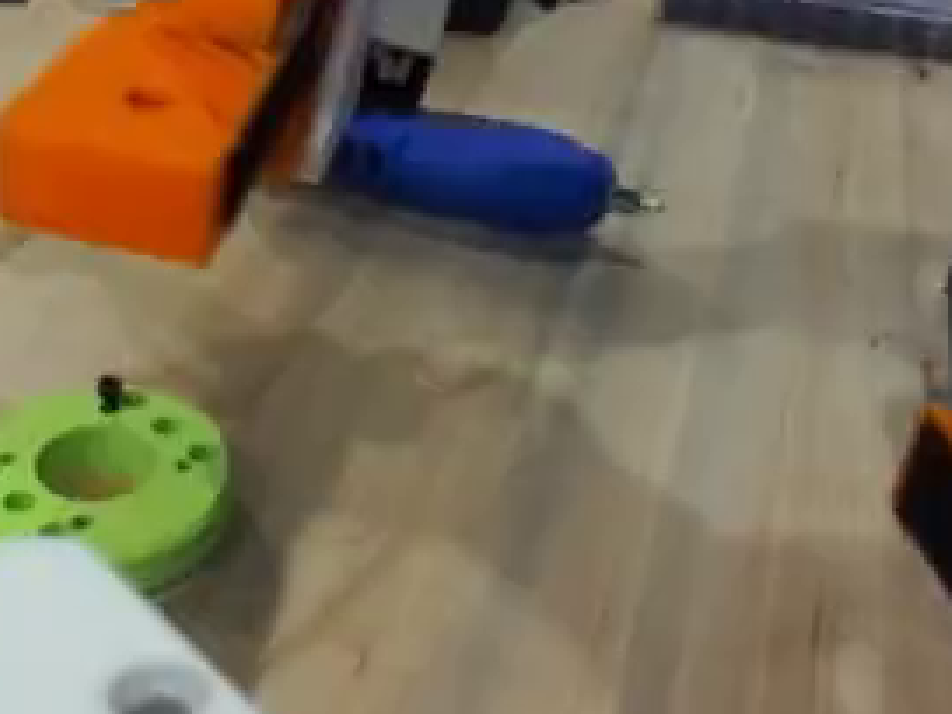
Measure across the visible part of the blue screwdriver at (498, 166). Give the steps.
Actual size ≈ 4.4 cm
Edge pixels: (485, 224), (509, 125)
Size in pixels = sqrt((509 - 485)^2 + (224 - 125)^2) = 102 px
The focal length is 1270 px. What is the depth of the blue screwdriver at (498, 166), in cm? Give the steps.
Distance from the camera = focal length * actual size / size in pixels = 1270 * 4.4 / 102 = 54.8 cm
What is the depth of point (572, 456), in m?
0.449
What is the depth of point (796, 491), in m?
0.440
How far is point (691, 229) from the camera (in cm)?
58.8
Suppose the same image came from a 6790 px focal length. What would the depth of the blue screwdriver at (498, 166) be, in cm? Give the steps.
Distance from the camera = focal length * actual size / size in pixels = 6790 * 4.4 / 102 = 292.9 cm
